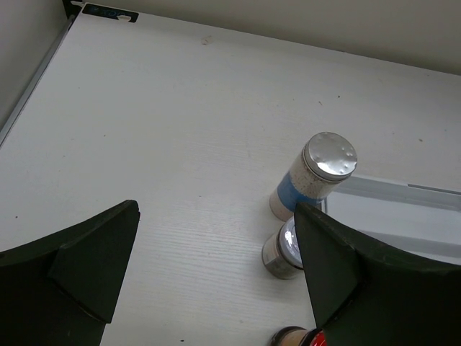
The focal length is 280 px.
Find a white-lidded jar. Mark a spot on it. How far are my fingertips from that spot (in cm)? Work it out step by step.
Where the fingertips would meet: pixel (214, 207), depth ≈ 14.9 cm
White-lidded jar: pixel (325, 162), depth ≈ 29.8 cm
Forward = object depth − fingertip depth = 29.8 − 14.9 = 14.9 cm
Right of the fingertips ≈ 11.2 cm
Down from the fingertips ≈ -3.1 cm
Distance = √(forward² + right² + down²) = √(14.9² + 11.2² + (-3.1)²) = 18.9 cm
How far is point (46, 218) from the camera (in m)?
0.378
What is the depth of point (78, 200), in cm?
39.6
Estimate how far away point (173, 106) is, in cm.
49.6
